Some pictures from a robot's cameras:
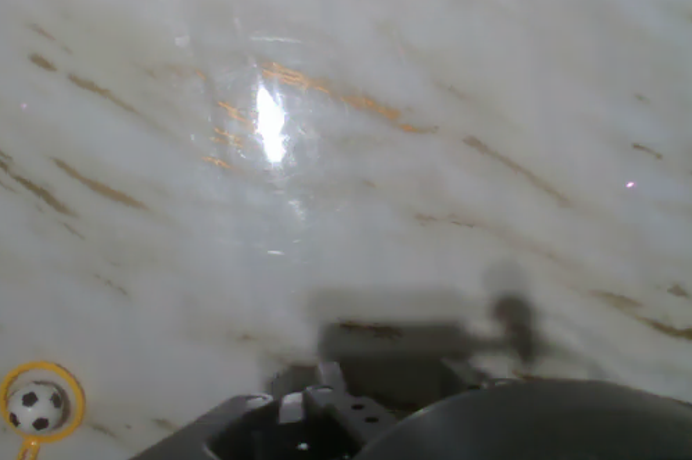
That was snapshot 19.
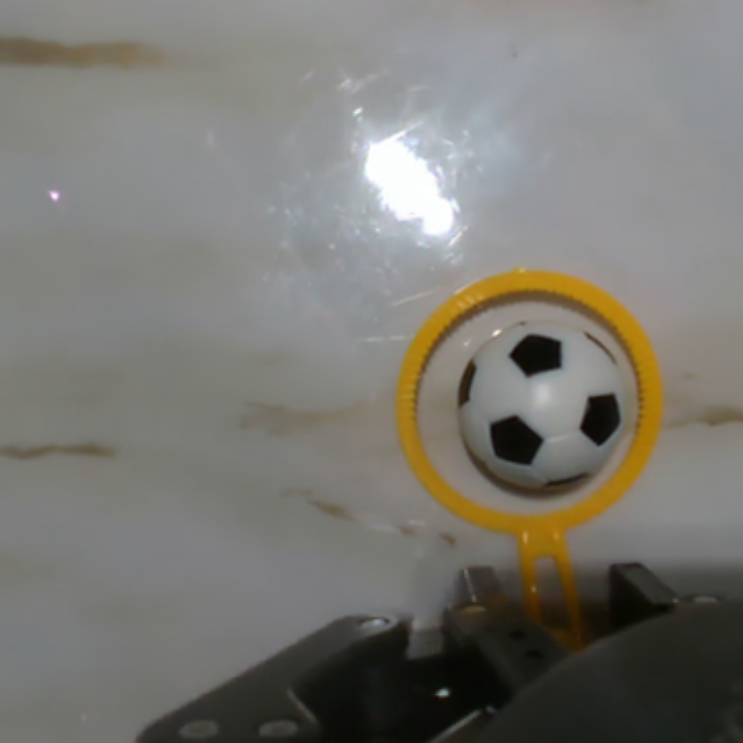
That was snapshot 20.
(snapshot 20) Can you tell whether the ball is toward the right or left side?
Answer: Right.
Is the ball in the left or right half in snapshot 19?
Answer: Left.
